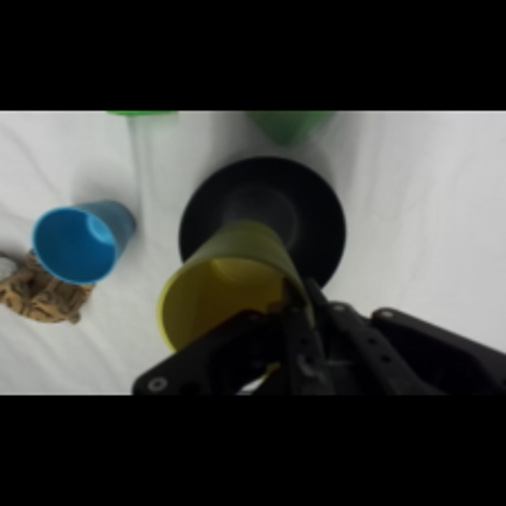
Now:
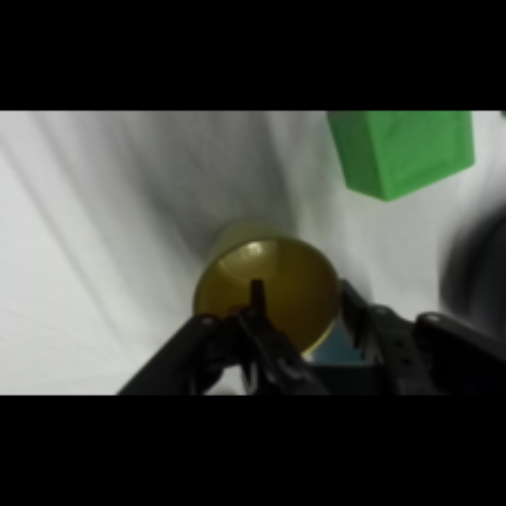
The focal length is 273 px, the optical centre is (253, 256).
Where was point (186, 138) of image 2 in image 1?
out of view
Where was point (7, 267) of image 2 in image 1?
out of view
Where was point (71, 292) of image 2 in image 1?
out of view
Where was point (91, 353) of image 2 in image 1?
out of view
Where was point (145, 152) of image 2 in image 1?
out of view
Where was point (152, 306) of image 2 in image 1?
out of view
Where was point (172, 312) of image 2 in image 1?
out of view
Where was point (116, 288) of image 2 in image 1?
out of view
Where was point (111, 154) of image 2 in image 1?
out of view
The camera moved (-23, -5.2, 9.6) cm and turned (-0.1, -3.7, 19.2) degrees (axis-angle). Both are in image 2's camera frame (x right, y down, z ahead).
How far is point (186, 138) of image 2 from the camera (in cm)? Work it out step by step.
Match in image 1: out of view, so can't triangulate
Estimated depth ≈ 18.1 cm
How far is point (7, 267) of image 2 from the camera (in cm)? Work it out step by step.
Match in image 1: out of view, so can't triangulate
Estimated depth ≈ 19.8 cm
